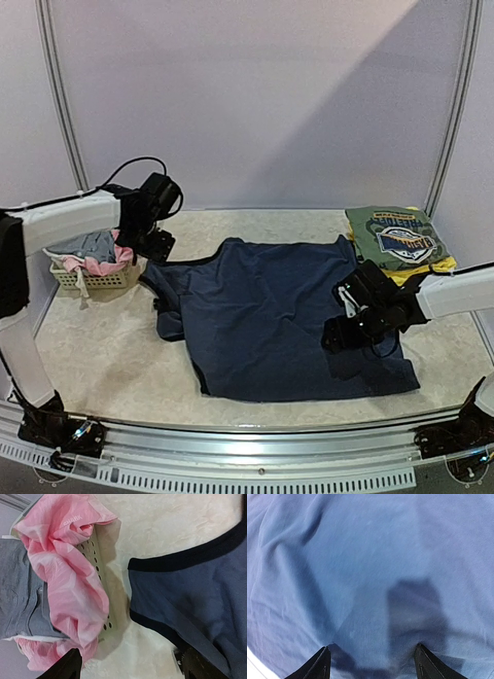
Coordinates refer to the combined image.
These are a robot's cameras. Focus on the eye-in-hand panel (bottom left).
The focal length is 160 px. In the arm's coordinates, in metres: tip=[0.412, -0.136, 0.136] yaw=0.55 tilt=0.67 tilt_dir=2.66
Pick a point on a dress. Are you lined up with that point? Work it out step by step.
Dress: at (225, 594)
Where the gripper would land if it went straight down: (165, 627)
Gap right in the picture ≈ 0.082 m
Gap up in the picture ≈ 0.042 m
Picture right, in the arm's axes = (cos(yaw), sin(yaw)) = (cos(0.55), sin(0.55)) = (0.853, 0.523)
Picture up, in the arm's axes = (-sin(yaw), cos(yaw)) = (-0.523, 0.853)
Move = gap right * picture right + gap up * picture up = 0.082 * (0.853, 0.523) + 0.042 * (-0.523, 0.853) = (0.048, 0.079) m
Target = tip + move = (0.412, -0.136) + (0.048, 0.079) = (0.460, -0.057) m
Length of the move = sqrt(0.048^2 + 0.079^2) = 0.092 m
Lined up (within 0.02 m)? 0.092 >= 0.02, so no
